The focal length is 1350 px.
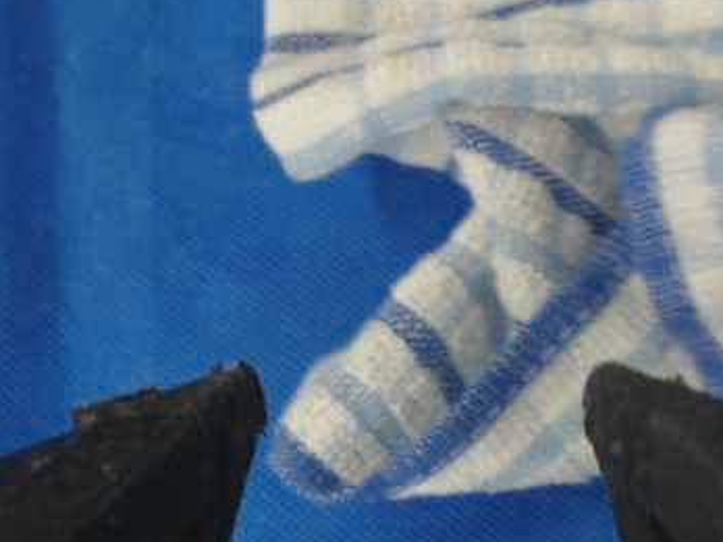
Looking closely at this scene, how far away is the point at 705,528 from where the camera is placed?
0.109m

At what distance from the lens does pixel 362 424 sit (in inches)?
7.69

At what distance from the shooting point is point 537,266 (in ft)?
0.672

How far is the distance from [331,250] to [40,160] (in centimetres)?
5.4

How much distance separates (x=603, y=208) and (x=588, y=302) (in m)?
0.015

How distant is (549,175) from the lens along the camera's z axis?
0.208 metres

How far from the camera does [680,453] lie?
4.58 inches

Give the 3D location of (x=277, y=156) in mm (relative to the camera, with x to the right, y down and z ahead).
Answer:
(-15, -20, 237)

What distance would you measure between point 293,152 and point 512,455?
0.060 m

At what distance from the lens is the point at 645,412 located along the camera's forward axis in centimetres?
12.9

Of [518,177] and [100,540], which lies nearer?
[100,540]

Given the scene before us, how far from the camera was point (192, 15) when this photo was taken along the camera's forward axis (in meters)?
0.245

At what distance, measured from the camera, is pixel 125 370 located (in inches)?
9.08

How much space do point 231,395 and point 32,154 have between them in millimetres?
116

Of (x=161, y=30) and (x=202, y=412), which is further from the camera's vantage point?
(x=161, y=30)

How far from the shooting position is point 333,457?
0.639 feet

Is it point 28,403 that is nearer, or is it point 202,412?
point 202,412

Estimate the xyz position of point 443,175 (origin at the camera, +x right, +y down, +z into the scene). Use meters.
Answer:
(0.014, -0.017, 0.235)

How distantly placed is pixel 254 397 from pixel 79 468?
0.135ft

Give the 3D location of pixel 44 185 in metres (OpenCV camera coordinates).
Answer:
(-0.055, -0.015, 0.240)

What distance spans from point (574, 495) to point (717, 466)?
0.368 ft
